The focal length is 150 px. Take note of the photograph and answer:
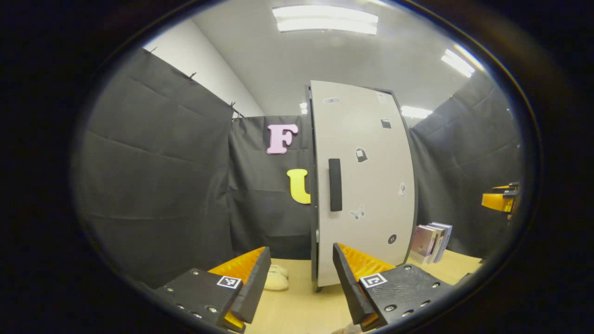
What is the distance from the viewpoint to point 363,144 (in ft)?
1.694

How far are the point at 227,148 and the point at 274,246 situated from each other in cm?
108.8

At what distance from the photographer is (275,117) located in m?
1.510

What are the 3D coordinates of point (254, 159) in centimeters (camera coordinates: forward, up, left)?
(127.2, 8.7, 36.9)

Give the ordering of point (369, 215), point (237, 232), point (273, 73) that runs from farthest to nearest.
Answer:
point (273, 73)
point (237, 232)
point (369, 215)

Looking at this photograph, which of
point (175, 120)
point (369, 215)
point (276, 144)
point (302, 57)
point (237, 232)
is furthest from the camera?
point (302, 57)

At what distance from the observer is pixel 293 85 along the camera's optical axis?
267.8cm

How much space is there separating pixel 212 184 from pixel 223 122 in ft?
2.430

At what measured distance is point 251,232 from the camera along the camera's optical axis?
1.008 metres

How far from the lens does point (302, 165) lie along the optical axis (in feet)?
4.211

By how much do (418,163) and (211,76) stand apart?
2.944 meters

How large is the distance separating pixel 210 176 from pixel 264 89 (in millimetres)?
2752

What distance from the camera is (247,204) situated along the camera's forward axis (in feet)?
3.496

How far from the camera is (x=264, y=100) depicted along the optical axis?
3249 mm

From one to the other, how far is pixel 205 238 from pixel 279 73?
10.136 feet

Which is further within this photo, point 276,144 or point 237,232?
point 276,144

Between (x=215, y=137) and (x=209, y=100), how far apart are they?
44.0 cm

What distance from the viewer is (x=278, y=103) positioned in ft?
10.981

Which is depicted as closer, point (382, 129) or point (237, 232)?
point (382, 129)

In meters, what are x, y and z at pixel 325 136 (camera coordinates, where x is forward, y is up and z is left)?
(0.522, 0.132, -0.107)

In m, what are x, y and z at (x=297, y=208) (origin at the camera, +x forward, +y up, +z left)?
(1.090, -0.350, -0.015)

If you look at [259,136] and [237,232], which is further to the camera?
[259,136]

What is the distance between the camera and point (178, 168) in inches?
29.93
